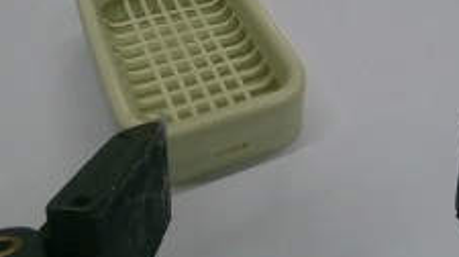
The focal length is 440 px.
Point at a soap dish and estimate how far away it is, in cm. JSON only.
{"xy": [192, 64], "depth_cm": 21.7}
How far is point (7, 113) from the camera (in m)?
0.211
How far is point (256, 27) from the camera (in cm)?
21.9
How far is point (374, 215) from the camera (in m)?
0.188
